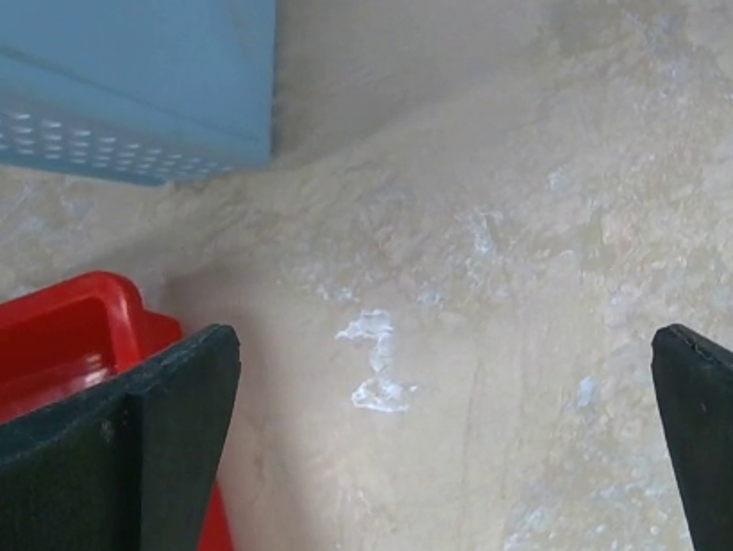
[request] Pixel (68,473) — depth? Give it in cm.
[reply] 9.2
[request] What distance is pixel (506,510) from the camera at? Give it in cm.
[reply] 36.7
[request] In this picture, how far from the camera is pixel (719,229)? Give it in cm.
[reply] 35.4
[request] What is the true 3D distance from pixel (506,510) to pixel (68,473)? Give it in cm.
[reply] 31.2
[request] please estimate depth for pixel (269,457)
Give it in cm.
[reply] 40.9
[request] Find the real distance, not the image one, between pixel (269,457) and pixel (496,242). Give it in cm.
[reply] 17.7
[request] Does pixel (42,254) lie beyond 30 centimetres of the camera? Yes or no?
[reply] Yes.
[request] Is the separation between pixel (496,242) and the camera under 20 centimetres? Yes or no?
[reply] No.
